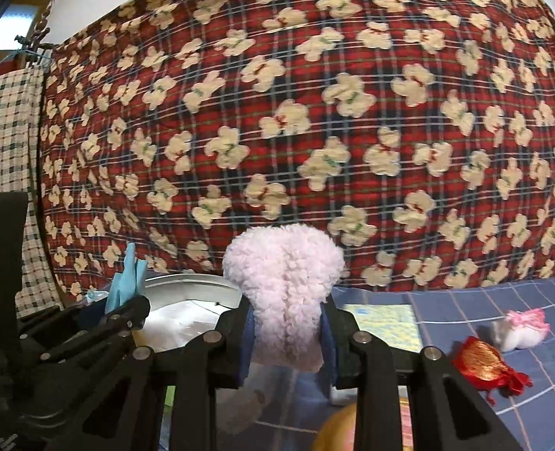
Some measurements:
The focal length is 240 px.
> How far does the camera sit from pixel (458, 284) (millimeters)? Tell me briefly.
The z-distance from the camera to pixel (458, 284) is 368 mm.
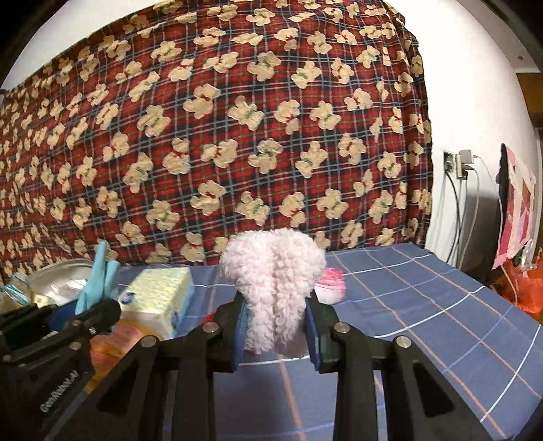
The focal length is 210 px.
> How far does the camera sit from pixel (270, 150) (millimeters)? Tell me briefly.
The z-distance from the camera to pixel (270, 150) is 414 mm.
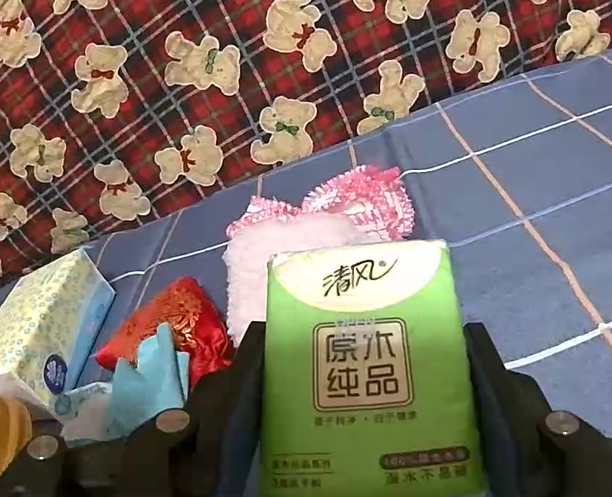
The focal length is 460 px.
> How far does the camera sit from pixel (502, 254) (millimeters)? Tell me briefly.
The z-distance from the camera to pixel (502, 254) is 222 mm.
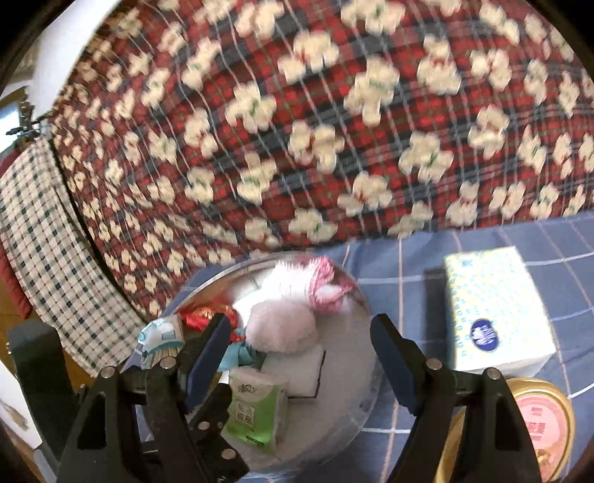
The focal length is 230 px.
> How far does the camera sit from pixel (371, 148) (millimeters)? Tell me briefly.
The z-distance from the camera to pixel (371, 148) is 255 mm.
